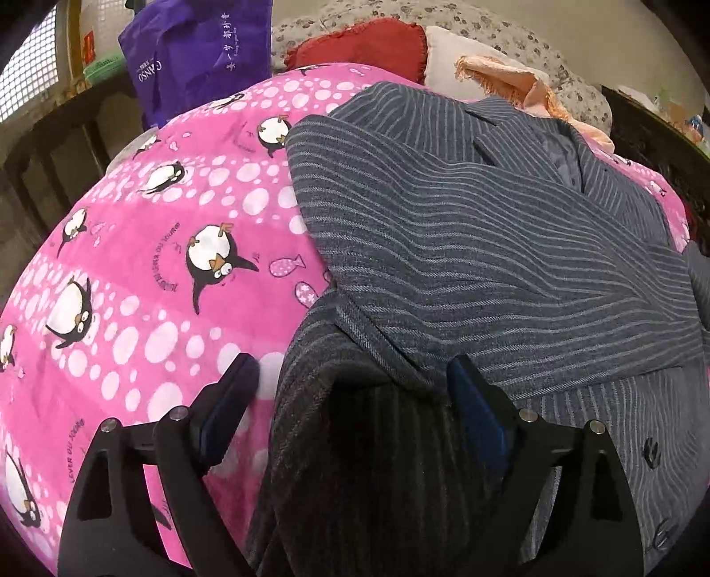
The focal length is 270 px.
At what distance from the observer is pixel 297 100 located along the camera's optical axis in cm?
22.2

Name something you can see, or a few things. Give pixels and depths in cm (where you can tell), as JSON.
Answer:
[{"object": "pink penguin-print quilt", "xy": [147, 275], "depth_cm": 13.2}, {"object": "dark grey pinstriped wool jacket", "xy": [488, 249]}]

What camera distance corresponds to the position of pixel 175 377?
0.103 metres

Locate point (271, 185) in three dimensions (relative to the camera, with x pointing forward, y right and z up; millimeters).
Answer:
(179, -57, 74)

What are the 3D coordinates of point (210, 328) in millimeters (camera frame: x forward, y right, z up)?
(120, -68, -19)

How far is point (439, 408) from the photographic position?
0.331 feet

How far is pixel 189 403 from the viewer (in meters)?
0.098

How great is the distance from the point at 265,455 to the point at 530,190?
9.03 inches

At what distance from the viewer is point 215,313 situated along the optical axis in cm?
12.5

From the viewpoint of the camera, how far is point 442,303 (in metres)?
0.117

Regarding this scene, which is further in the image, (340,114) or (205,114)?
(205,114)

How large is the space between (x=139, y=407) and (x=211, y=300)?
0.068 meters

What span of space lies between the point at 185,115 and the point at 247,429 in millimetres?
362

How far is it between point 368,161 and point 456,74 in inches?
25.93

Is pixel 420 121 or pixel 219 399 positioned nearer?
pixel 219 399

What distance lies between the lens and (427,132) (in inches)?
7.07

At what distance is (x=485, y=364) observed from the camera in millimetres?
106

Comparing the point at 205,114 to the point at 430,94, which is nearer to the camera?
the point at 430,94
